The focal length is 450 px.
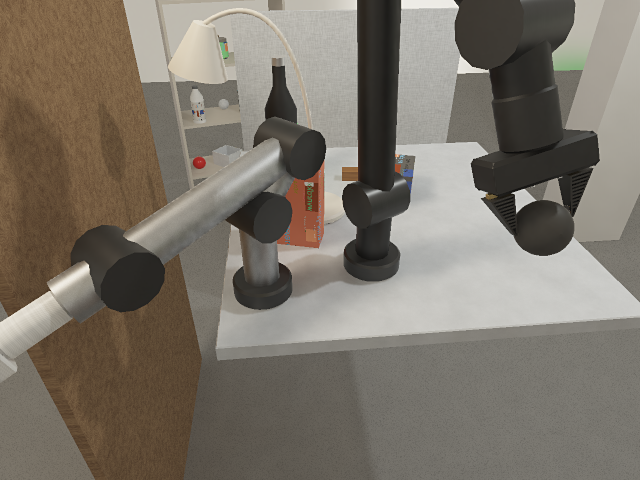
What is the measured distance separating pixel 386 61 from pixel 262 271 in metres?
0.37

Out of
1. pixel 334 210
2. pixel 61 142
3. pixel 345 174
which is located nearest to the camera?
pixel 61 142

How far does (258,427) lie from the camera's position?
1551 mm

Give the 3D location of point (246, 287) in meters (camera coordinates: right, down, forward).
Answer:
(-0.123, 0.080, 0.756)

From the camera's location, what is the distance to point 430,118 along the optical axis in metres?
1.60

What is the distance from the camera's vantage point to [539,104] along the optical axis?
460 mm

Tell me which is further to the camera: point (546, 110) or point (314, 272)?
point (314, 272)

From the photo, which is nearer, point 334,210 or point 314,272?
point 314,272

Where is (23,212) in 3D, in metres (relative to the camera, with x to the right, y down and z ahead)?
(-0.408, -0.038, 0.621)

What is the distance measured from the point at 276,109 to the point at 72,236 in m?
0.51

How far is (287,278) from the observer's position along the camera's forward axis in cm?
77.5

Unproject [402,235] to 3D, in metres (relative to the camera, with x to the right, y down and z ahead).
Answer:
(0.174, -0.009, 0.949)

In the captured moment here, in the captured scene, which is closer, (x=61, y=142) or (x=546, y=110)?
(x=546, y=110)

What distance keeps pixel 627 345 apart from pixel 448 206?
1.36 metres

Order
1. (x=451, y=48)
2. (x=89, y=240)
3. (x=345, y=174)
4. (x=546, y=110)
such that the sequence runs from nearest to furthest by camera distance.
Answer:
1. (x=546, y=110)
2. (x=89, y=240)
3. (x=345, y=174)
4. (x=451, y=48)

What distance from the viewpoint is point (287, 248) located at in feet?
2.99

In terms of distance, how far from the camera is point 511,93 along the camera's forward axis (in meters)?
0.47

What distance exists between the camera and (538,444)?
4.908 feet

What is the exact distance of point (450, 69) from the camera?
151.4cm

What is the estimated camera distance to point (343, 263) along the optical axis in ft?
2.82

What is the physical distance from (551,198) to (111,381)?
2389mm

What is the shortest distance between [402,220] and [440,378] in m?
0.96

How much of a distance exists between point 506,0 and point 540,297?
20.91 inches
